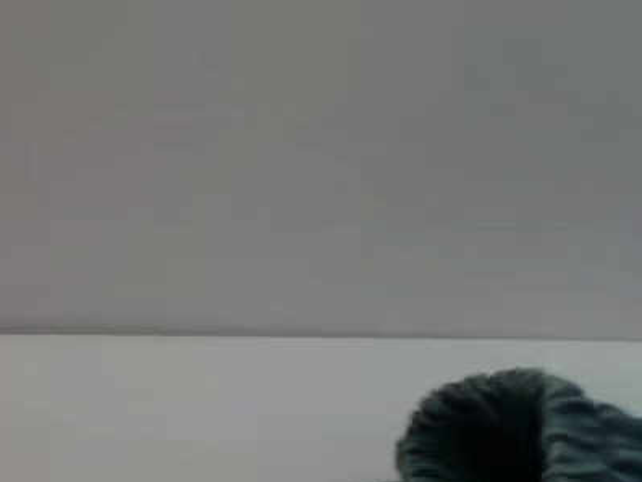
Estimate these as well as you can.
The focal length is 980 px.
How far away from the viewer does the spot at pixel (615, 270) sit (millimeters)? No need to be exact. Leave out the unit.
Answer:
483
How far away from the viewer does the spot at pixel (86, 36) sit (millimeters)? No need to be exact. Leave out the unit.
Answer:
361
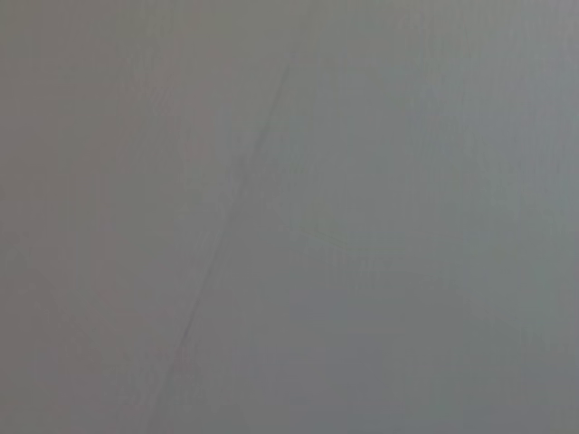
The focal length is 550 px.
How far away from the viewer does the spot at pixel (469, 72) sit (millimeters)? No need to be exact. Leave out the unit.
Answer:
161
How far away from the viewer does the spot at pixel (467, 120) sit (millimeters)? No need to be exact. Leave out the unit.
Answer:
159
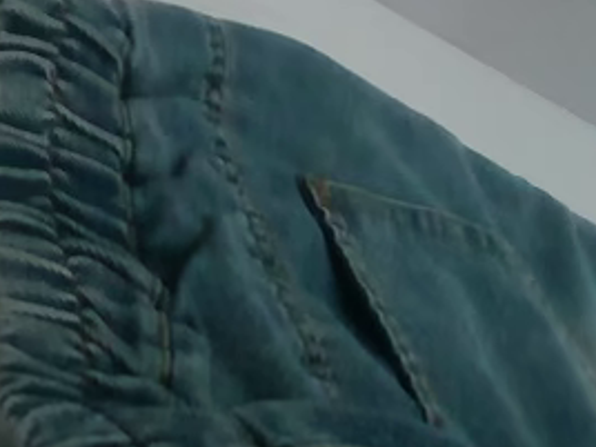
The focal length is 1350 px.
How far away from the viewer does the spot at pixel (41, 436) sit (millimeters)? No need to be exact. Leave out the unit.
Answer:
236
How far away from the viewer does the spot at pixel (230, 352) sit (millimeters)? No need to be exact. Leave out the unit.
Answer:
287
